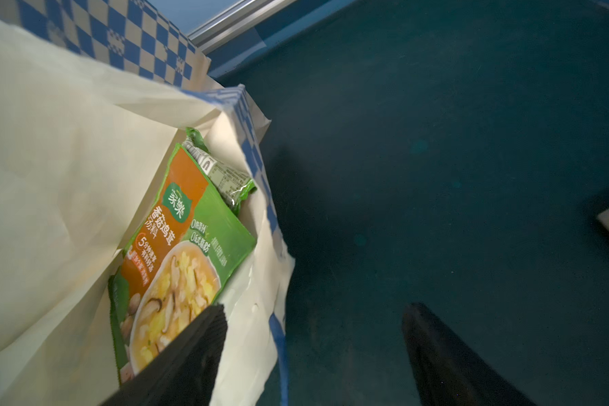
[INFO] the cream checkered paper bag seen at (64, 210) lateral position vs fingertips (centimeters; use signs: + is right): -19.7
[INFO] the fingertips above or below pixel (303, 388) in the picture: above
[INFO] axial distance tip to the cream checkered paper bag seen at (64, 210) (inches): 3.7
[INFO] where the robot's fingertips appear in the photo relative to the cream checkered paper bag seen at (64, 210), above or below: below
